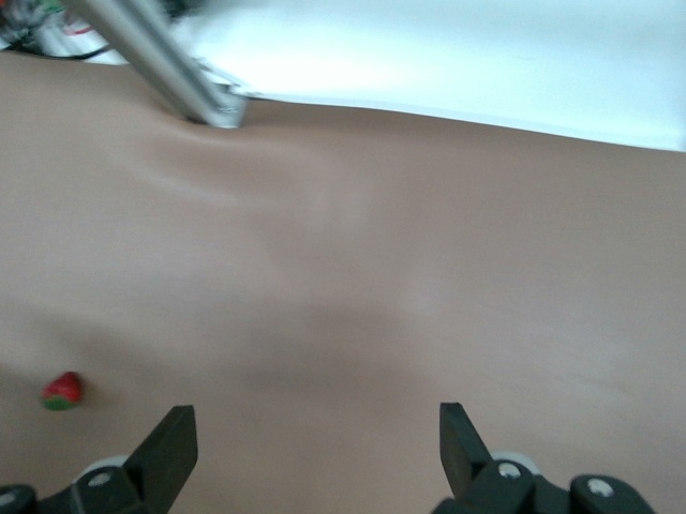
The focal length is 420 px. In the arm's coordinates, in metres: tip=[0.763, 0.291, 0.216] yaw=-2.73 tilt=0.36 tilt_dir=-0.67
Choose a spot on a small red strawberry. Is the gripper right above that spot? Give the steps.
Small red strawberry: at (62, 393)
Where the gripper would land: (375, 371)
Offset right in the image ≈ -0.304 m
Offset up in the image ≈ -0.018 m
Image right, in the arm's axes = (cos(yaw), sin(yaw)) = (cos(-2.73), sin(-2.73)) = (-0.916, -0.400)
Image up, in the arm's axes = (-sin(yaw), cos(yaw)) = (0.400, -0.916)
Move = offset right × image right + offset up × image up = -0.304 × (-0.916, -0.400) + (-0.018) × (0.400, -0.916) = (0.271, 0.138) m
Goal = tip + move = (0.763, 0.291) + (0.271, 0.138) = (1.034, 0.429) m
Distance to move = √(0.271² + 0.138²) = 0.304 m
Lined up (within 0.02 m)? 0.304 ≥ 0.02, so no
